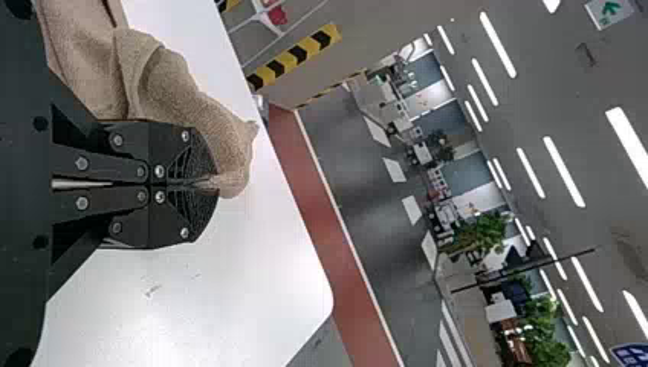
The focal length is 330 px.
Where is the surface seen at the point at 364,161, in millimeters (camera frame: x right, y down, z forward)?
(544, -319, 5108)

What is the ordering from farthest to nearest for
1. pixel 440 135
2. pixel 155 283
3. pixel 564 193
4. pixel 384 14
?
pixel 440 135 > pixel 564 193 > pixel 384 14 > pixel 155 283

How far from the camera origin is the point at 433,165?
1154.1 centimetres

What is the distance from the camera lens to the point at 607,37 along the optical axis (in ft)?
9.356

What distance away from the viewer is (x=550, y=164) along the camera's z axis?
593.2cm

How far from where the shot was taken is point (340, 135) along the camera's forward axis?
4521mm

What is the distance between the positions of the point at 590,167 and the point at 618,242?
3.676 feet

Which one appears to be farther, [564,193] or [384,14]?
[564,193]

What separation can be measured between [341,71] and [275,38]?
636mm

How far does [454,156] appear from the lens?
1131.1 cm

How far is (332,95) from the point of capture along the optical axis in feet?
16.791

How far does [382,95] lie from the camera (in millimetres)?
7266

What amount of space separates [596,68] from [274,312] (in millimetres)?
4060

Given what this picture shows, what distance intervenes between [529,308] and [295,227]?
1308.3cm

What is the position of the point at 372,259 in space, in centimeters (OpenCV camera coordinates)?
(45.3, 81.1, 349.4)

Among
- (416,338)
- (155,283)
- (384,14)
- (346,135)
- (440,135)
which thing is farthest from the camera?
(440,135)

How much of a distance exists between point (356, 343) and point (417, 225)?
4946mm

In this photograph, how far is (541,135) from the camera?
574.0cm

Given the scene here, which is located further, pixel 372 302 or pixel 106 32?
pixel 372 302

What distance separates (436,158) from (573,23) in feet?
27.379

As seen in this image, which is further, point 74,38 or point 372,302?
point 372,302

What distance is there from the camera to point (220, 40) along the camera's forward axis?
0.585 m

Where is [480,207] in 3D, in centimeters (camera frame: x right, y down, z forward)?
(525.0, 87.0, 1145.7)
